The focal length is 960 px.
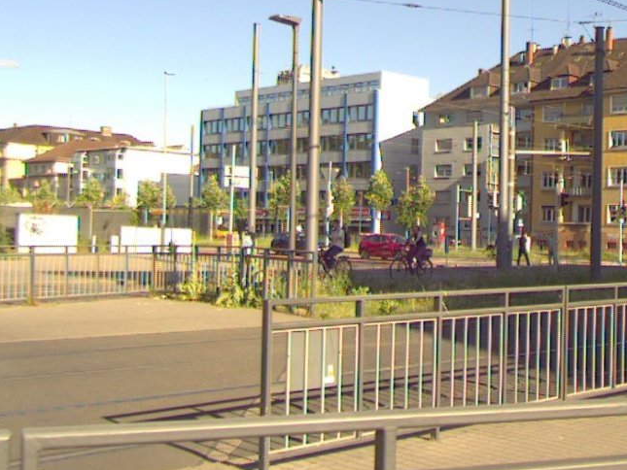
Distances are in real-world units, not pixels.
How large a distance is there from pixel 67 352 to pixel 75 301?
5.95m

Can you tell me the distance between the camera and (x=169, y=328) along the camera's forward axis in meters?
12.6

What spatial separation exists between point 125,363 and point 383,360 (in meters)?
2.58

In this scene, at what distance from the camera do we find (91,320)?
13195 millimetres

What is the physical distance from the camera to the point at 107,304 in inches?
623

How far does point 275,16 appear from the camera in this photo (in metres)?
15.8

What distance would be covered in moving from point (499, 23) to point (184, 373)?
3337cm

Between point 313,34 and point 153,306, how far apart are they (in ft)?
22.8

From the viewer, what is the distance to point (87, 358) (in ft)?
33.4

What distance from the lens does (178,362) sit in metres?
9.86

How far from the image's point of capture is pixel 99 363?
9.79 metres

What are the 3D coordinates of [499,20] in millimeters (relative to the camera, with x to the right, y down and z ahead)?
(7908, -8726, 39603)

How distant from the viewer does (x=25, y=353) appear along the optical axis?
34.8 feet

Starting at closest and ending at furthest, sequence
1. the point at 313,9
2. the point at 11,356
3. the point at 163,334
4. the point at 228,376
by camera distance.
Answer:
the point at 228,376
the point at 11,356
the point at 163,334
the point at 313,9

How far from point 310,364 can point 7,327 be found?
779 cm

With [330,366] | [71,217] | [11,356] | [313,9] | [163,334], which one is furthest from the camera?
[71,217]

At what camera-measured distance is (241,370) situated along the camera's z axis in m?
9.46

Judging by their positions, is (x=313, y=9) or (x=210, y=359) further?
(x=313, y=9)

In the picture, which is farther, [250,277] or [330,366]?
[250,277]

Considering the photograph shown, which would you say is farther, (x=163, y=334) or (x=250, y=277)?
(x=250, y=277)

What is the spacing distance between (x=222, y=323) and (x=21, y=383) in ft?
16.0

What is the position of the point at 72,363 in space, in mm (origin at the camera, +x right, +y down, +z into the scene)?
(-2295, 1196, 9651)

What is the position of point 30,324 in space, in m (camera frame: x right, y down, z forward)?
(-3.53, 1.08, 12.68)
